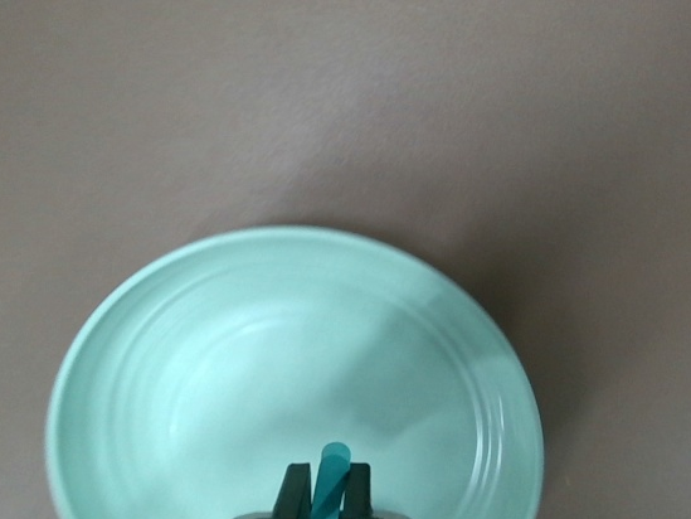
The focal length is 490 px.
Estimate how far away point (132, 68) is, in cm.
18.4
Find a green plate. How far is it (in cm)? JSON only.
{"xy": [259, 347], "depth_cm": 20.3}
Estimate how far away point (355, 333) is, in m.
0.200
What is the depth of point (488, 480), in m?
0.207
